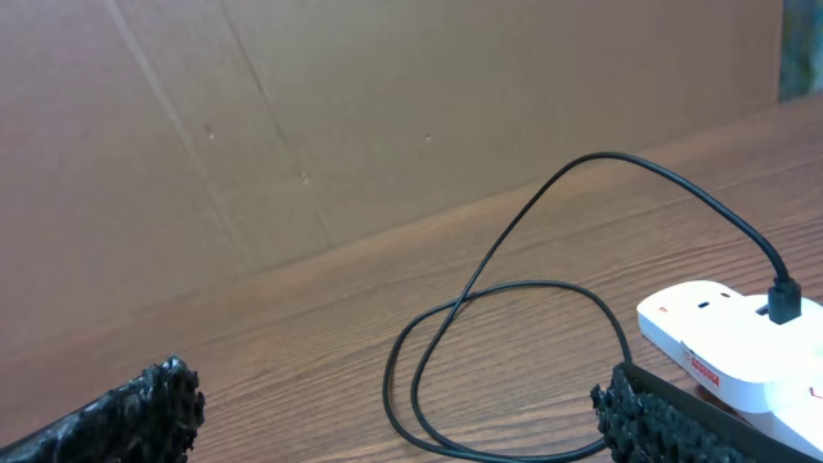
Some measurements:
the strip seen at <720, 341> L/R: right
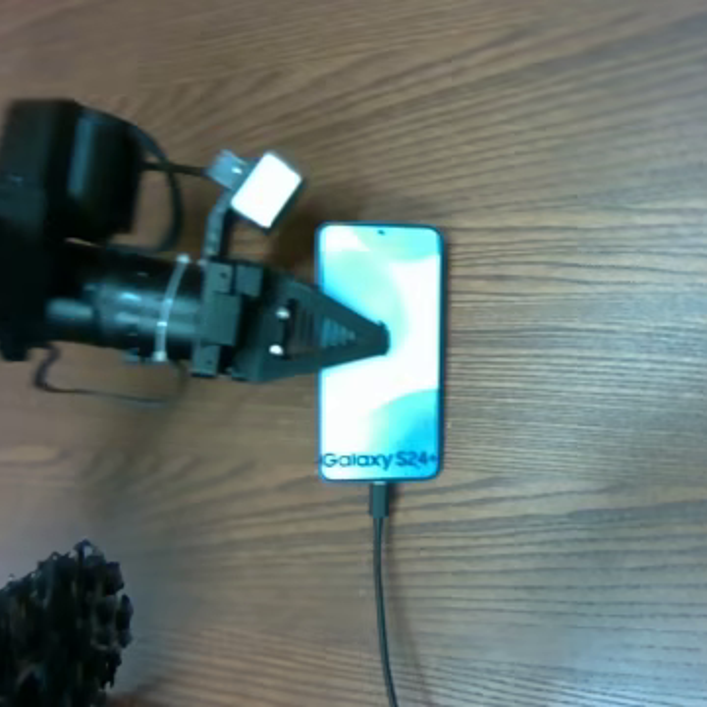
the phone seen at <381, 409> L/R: left
